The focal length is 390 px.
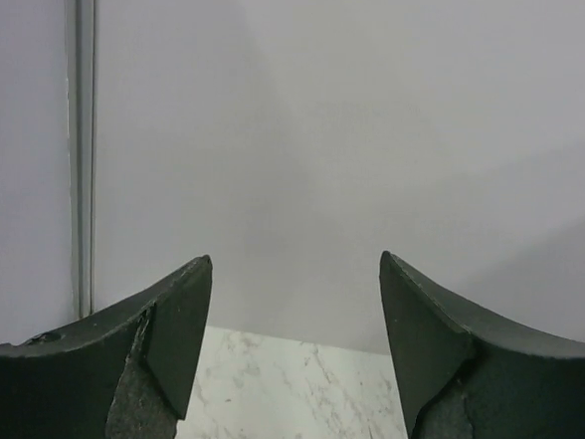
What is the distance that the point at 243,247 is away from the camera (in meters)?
0.772

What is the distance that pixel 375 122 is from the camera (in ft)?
2.072

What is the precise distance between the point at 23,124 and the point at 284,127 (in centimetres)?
35.4

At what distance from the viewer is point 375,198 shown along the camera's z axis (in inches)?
28.12

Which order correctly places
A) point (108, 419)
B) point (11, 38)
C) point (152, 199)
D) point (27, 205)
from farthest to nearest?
1. point (152, 199)
2. point (27, 205)
3. point (11, 38)
4. point (108, 419)

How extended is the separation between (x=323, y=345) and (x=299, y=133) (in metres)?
0.542

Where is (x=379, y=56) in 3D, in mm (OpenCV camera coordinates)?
(130, -243, 572)

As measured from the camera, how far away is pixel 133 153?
655 mm

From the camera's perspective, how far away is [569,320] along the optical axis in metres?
0.918

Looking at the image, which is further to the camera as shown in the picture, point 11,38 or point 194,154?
point 194,154

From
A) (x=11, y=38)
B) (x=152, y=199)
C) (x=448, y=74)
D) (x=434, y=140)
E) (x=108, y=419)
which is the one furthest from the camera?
(x=152, y=199)

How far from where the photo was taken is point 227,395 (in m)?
0.776

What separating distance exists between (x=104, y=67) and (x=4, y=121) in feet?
0.622

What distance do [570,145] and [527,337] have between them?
748 mm

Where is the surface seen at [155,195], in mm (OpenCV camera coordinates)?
(-245, -43, 702)

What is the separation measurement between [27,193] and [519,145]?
2.500ft

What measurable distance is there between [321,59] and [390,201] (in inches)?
11.24

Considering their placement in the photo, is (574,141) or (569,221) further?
(569,221)

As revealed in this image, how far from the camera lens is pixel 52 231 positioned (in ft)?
2.037

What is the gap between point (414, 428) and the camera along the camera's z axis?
4.17 inches

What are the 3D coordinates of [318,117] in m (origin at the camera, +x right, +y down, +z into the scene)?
(0.043, -0.163, 0.625)

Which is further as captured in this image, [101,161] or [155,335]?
[101,161]

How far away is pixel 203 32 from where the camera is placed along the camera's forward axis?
55.0cm
